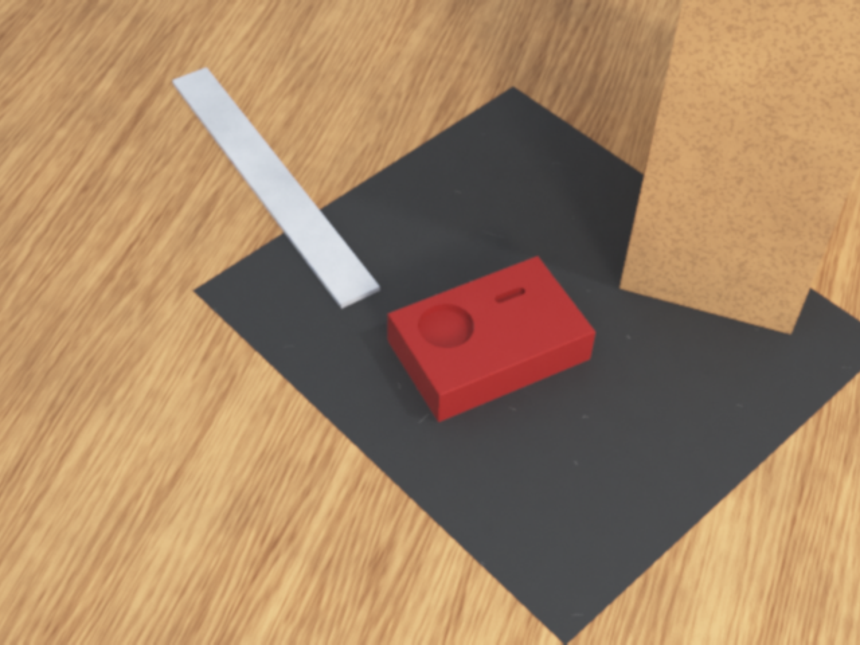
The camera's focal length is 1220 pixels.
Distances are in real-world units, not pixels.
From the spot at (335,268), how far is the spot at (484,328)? Roughly 10.3 centimeters.
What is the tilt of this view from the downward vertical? Roughly 39°.
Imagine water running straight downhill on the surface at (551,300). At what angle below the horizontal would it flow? Roughly 0°.
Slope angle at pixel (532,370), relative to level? Roughly 90°.
